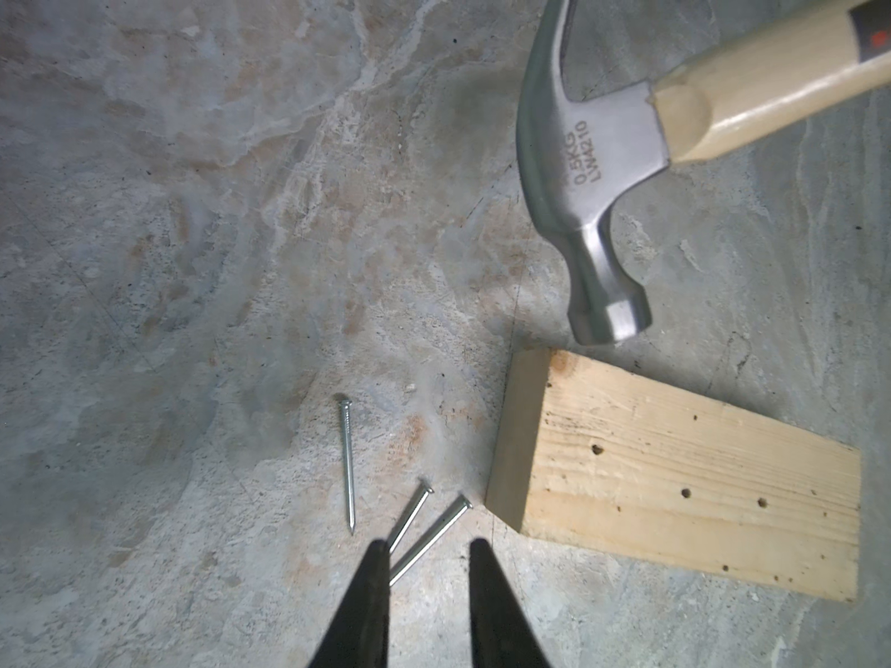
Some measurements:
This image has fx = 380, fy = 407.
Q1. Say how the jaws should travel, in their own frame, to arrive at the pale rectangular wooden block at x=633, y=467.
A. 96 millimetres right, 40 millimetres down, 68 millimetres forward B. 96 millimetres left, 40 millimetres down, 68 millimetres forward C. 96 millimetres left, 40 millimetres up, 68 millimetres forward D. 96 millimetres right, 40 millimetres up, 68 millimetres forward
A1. A.

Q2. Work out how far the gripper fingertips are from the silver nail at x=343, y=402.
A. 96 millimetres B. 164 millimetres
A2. A.

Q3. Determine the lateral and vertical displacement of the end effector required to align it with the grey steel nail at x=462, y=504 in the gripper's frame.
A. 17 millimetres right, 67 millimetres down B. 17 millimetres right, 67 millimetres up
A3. A.

